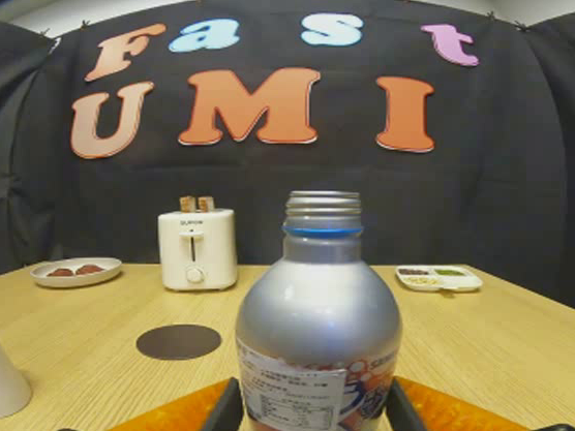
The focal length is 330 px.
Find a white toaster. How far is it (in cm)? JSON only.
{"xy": [198, 248], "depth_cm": 55.8}
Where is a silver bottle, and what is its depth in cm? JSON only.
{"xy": [316, 327], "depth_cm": 11.0}
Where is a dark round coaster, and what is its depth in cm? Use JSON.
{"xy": [179, 341], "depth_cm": 34.8}
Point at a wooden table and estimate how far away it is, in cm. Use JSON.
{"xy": [564, 348], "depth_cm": 29.5}
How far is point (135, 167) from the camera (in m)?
0.817
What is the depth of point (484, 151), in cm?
75.5
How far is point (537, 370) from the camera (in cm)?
25.9
